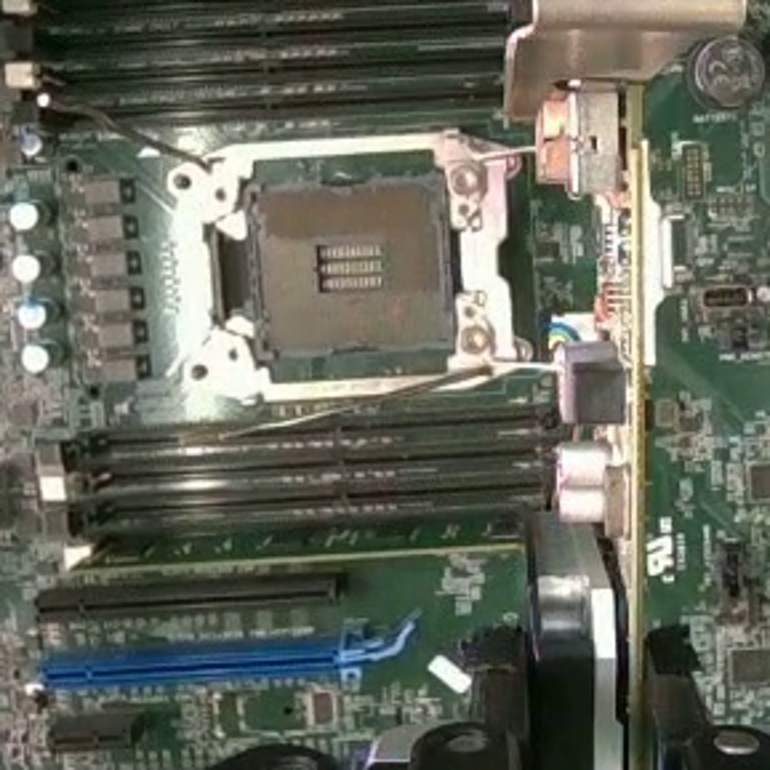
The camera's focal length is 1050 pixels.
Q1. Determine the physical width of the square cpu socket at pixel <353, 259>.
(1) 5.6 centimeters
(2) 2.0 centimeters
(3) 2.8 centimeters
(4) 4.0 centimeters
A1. 1

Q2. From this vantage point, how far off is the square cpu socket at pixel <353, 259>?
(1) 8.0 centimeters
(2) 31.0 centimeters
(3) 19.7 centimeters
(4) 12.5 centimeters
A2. 2

